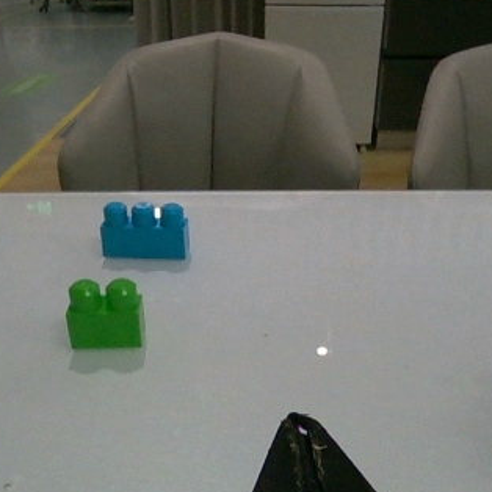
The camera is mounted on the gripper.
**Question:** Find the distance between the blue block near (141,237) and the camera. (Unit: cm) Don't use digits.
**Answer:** sixty-nine centimetres

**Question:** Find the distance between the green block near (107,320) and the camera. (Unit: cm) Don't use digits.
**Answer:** fifty-four centimetres

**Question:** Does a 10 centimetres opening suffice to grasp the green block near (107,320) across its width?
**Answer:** yep

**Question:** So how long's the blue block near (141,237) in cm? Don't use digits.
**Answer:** ten centimetres

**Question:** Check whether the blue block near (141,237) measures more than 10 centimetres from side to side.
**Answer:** nope

